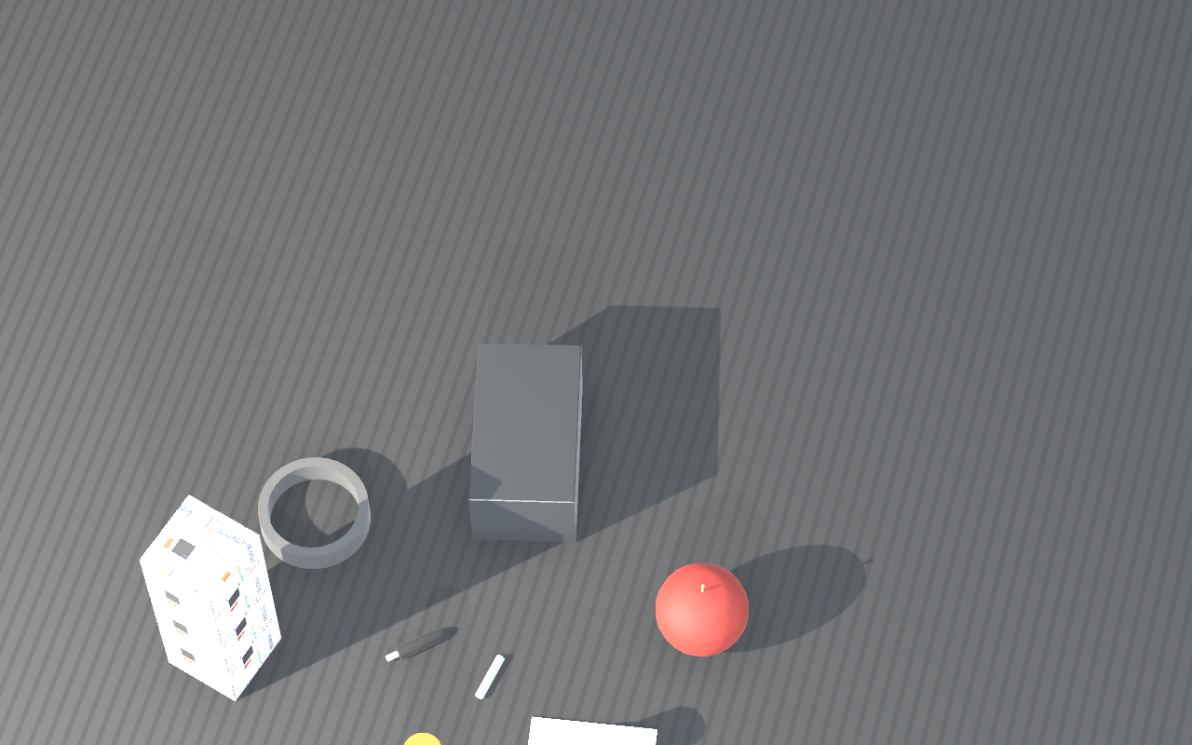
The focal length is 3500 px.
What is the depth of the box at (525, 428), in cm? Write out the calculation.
Real span ~ 16.4 cm
Edges: (521, 540), (529, 345)
Span in pixels = sqrt((529 - 521)**2 + (540 - 345)**2) = 195 px
Depth = focal length * real span / span in pixels = 3500 * 16.4 / 195 = 294.4 cm
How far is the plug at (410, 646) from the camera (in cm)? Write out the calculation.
Real span ~ 5.0 cm
Edges: (387, 658), (442, 632)
Span in pixels = sqrt((442 - 387)**2 + (658 - 632)**2) = 61 px
Depth = focal length * real span / span in pixels = 3500 * 5.0 / 61 = 286.9 cm
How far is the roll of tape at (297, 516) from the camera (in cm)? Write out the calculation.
Real span ~ 9.2 cm
Edges: (259, 524), (368, 502)
Span in pixels = sqrt((368 - 259)**2 + (524 - 502)**2) = 111 px
Depth = focal length * real span / span in pixels = 3500 * 9.2 / 111 = 290.1 cm
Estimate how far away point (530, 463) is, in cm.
287.9
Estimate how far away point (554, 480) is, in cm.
287.1
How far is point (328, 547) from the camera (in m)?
2.899
